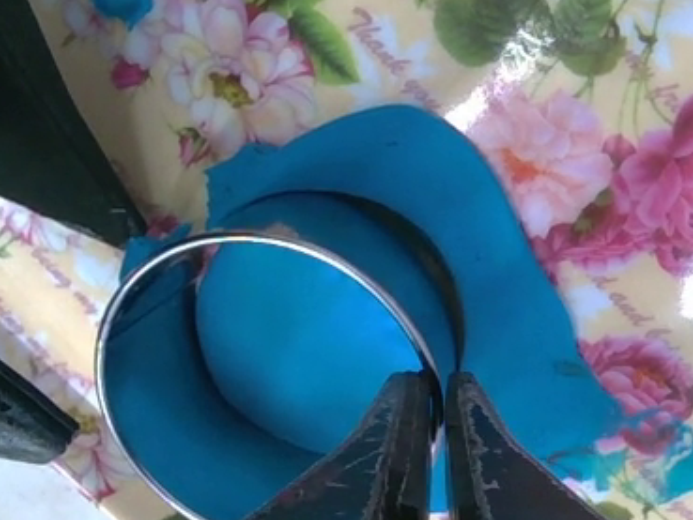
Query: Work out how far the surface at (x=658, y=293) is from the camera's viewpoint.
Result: The depth is 6.4 in.
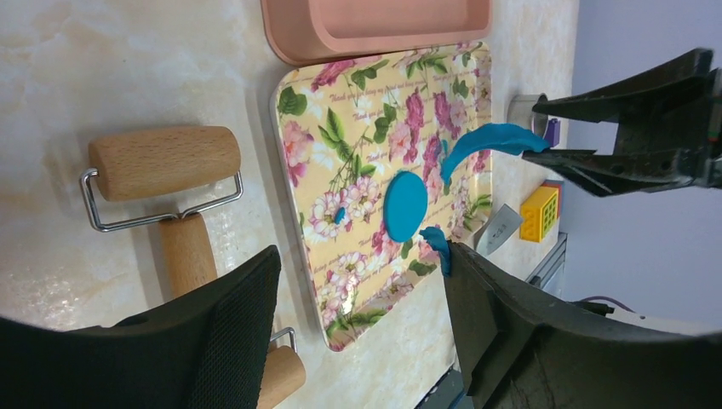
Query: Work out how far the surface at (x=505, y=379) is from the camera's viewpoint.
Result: The depth is 3.5 in.
